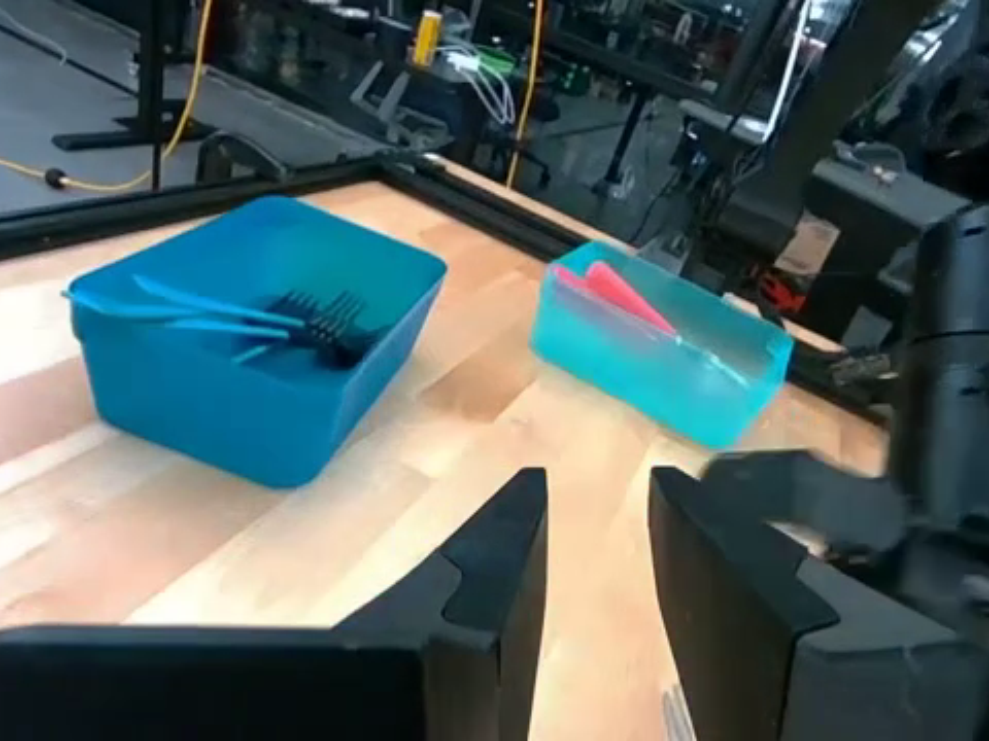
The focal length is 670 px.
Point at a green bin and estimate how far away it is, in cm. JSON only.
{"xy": [662, 338], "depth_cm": 46.4}
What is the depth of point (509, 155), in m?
2.419
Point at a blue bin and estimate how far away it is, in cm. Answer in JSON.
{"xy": [260, 328], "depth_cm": 36.3}
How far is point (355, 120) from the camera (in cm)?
350.4
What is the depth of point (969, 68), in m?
0.241
